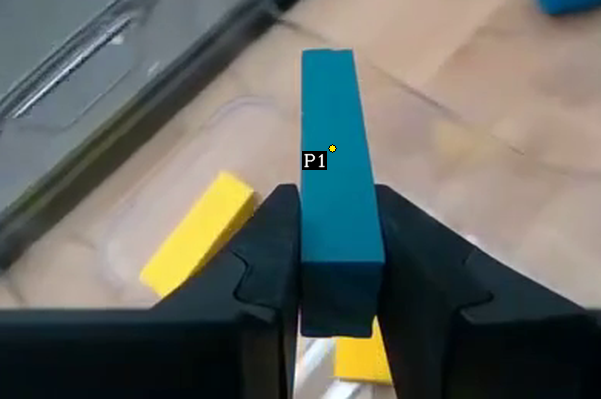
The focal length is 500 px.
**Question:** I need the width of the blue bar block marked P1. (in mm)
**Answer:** 14 millimeters.

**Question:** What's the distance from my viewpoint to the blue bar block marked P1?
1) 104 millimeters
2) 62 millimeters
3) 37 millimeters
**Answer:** 1) 104 millimeters

